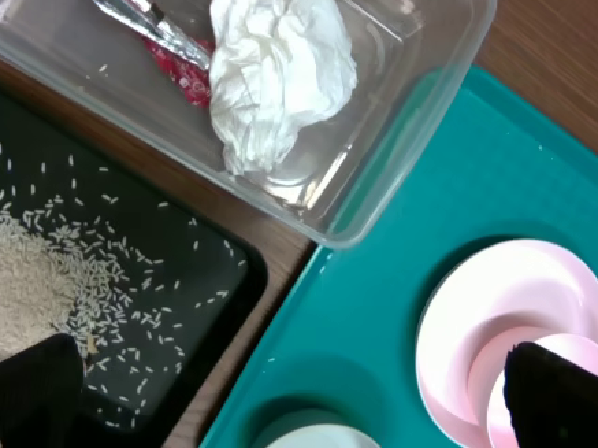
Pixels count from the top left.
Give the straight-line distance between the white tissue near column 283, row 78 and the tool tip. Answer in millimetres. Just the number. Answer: 232
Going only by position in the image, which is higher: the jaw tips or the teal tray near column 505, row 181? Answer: The teal tray near column 505, row 181.
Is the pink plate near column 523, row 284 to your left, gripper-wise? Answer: No.
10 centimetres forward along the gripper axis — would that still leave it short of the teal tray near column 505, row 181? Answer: Yes.
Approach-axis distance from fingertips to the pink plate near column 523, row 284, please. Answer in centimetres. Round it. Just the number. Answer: 24
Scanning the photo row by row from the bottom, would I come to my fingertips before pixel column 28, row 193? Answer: Yes.
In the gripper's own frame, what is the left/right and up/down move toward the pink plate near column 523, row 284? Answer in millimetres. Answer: right: 198, then down: 160
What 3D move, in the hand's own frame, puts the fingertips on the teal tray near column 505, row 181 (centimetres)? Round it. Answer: right: 18, then down: 8, then forward: 28
